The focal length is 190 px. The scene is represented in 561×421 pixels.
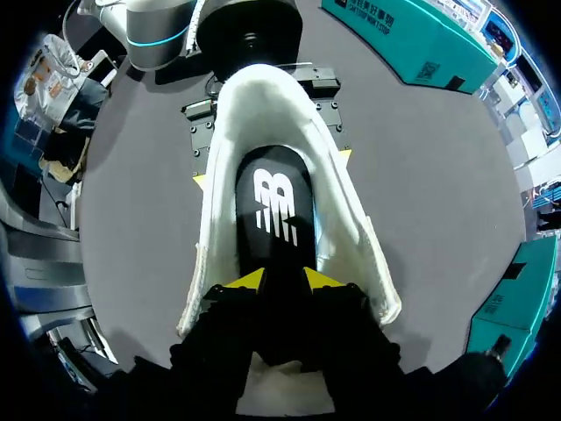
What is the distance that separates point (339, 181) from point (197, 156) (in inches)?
4.10

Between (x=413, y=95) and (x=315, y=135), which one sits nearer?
(x=315, y=135)

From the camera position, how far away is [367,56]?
225mm

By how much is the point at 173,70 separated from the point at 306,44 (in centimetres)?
24.6

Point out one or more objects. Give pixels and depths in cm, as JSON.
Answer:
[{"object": "black insole", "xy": [273, 202], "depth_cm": 13.5}]

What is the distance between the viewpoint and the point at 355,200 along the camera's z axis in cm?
8.4

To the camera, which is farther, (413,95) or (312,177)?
(413,95)

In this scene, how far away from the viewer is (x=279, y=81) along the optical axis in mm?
71

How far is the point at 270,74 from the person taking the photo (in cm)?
6.8

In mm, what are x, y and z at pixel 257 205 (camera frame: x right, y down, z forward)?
(-18, 2, 135)

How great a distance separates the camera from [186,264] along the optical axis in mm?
167

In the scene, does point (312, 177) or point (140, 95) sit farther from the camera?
point (140, 95)

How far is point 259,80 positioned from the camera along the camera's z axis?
69mm

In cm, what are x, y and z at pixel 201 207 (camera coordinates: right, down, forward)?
(-8.3, 0.5, 17.9)

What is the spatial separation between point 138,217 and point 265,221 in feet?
0.566

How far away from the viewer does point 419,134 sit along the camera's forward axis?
189 mm

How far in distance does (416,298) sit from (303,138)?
206 mm

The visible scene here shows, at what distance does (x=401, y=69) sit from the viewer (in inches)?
7.71
